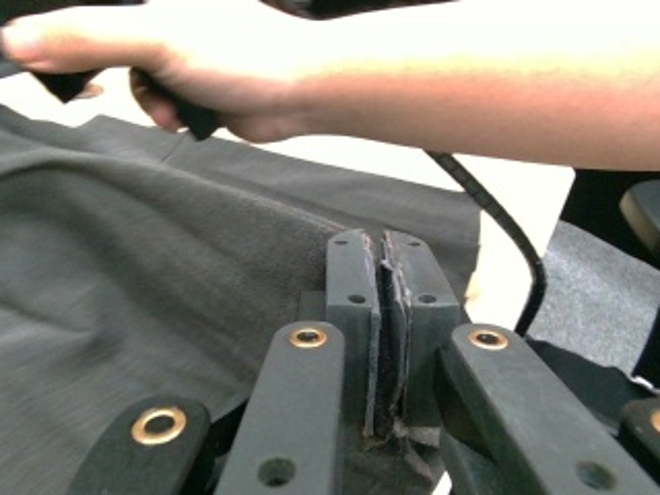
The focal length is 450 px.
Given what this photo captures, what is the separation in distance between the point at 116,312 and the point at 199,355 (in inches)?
2.46

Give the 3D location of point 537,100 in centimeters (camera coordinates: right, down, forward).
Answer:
(9.1, -6.5, 19.5)

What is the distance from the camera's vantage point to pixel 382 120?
21.9 cm

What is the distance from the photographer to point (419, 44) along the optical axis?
19.9 cm

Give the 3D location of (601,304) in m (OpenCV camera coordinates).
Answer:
(0.759, 0.159, 1.234)

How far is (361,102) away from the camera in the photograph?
215mm

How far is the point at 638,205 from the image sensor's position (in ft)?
1.094

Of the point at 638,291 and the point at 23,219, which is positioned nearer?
the point at 23,219

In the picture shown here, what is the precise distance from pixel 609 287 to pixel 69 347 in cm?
141.1

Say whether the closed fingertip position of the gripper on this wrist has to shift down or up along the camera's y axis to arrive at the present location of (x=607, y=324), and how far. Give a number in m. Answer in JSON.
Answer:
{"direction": "down", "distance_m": 0.200}

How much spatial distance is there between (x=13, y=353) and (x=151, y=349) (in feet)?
0.237

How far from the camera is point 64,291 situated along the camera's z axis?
11.42 inches

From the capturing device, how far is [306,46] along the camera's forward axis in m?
0.212

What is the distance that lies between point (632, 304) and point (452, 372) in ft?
4.727

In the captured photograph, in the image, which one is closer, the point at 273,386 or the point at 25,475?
the point at 273,386

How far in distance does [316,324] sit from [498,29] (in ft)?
0.569

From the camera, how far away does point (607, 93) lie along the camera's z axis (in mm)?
188

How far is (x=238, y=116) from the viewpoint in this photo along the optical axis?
0.771 ft

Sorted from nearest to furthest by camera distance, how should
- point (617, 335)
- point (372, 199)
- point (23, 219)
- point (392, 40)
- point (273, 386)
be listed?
point (273, 386) → point (392, 40) → point (23, 219) → point (372, 199) → point (617, 335)

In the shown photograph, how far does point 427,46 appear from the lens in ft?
0.651

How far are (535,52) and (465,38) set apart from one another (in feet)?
0.099

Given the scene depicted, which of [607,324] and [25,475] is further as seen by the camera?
[607,324]

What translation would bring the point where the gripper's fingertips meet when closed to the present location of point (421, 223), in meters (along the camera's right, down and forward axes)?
(0.067, -0.028, 0.266)

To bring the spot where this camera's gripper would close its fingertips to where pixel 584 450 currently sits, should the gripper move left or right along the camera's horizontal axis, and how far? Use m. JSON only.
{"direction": "right", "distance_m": 0.018}

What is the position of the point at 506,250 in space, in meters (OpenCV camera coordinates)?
(0.148, 0.003, 0.373)

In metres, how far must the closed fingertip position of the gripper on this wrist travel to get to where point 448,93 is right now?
0.125

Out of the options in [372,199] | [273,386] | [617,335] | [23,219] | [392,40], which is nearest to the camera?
[273,386]
